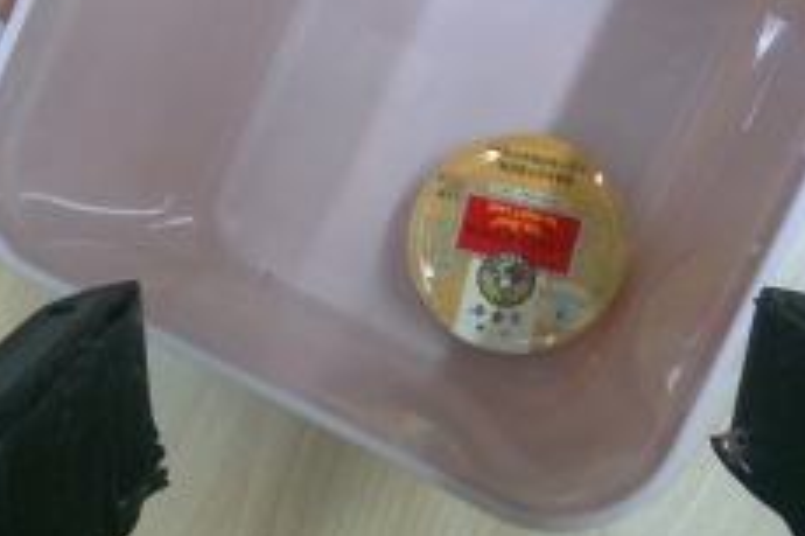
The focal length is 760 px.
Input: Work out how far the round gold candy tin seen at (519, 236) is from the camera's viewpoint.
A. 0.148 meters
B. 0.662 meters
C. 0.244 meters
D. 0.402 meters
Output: C.
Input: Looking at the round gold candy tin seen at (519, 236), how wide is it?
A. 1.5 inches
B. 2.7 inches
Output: B.
